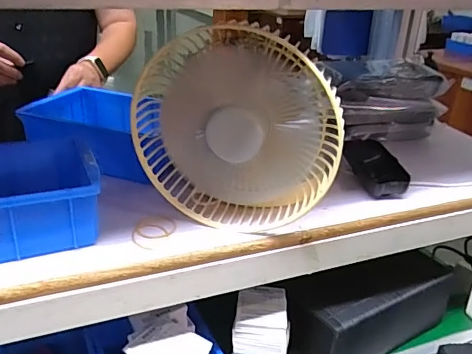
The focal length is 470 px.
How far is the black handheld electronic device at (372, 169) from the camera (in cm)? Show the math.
Edges: (353, 140), (398, 196)
Real span ≈ 9.2 cm
Span in the image = √((398 − 353)² + (196 − 140)²) = 72 px
Distance = focal length × real span ÷ span in the image = 470 × 9.2 ÷ 72 = 60.1 cm
